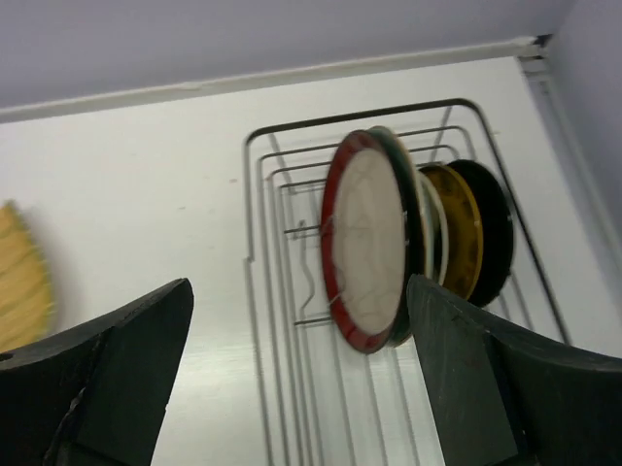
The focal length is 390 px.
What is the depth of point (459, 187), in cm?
33.8
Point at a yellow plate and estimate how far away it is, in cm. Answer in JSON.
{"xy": [461, 209], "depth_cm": 33.7}
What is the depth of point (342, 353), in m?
0.42
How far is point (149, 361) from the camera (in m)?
0.11
